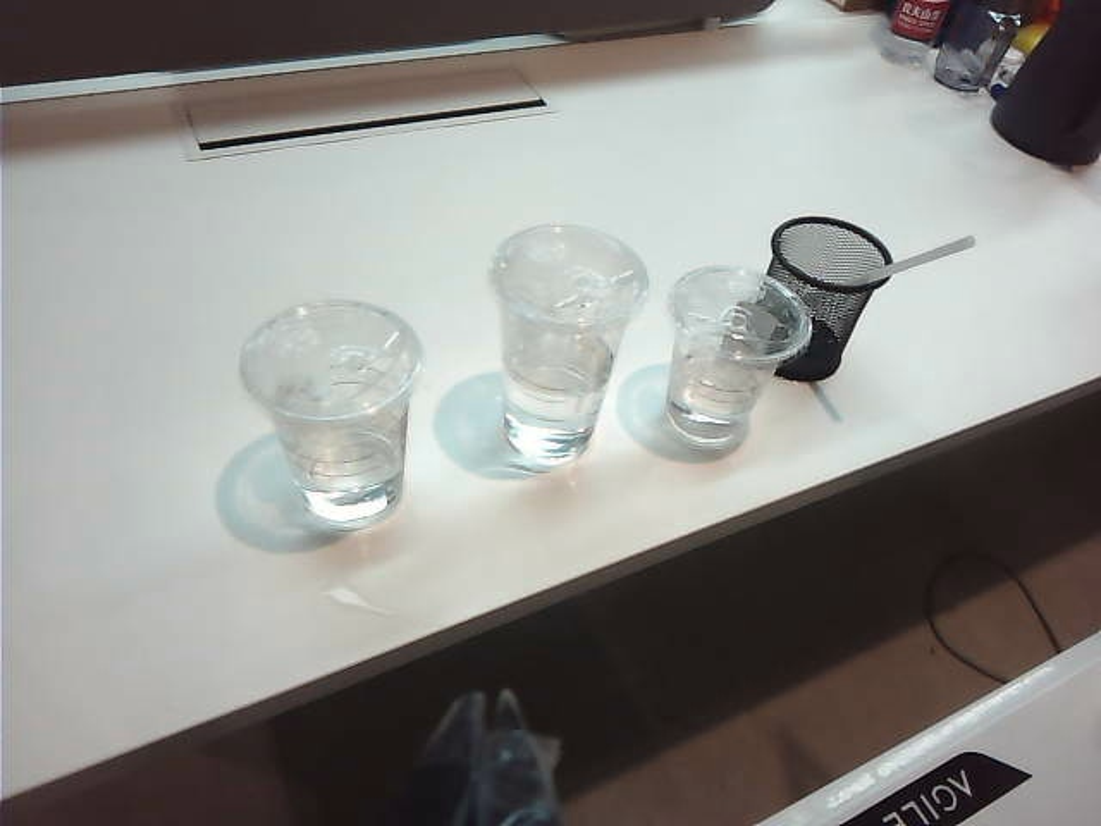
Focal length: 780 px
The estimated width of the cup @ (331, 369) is 0.09 m.
